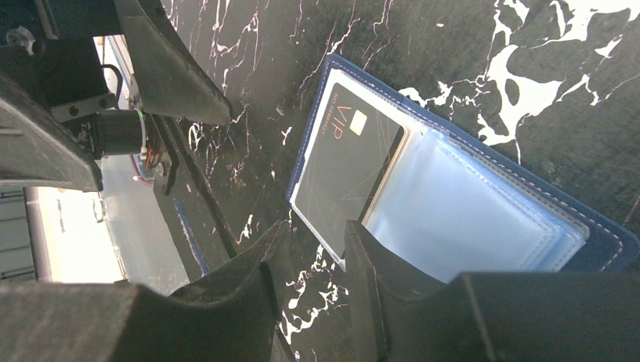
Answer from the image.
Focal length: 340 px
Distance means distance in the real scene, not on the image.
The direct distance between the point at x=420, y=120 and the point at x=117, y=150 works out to 43.3 centimetres.
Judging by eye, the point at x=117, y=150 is 44.8 centimetres from the camera.
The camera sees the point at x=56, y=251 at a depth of 209.6 centimetres.
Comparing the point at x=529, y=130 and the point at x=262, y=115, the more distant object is the point at x=262, y=115.
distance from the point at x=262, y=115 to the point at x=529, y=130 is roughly 18.3 centimetres
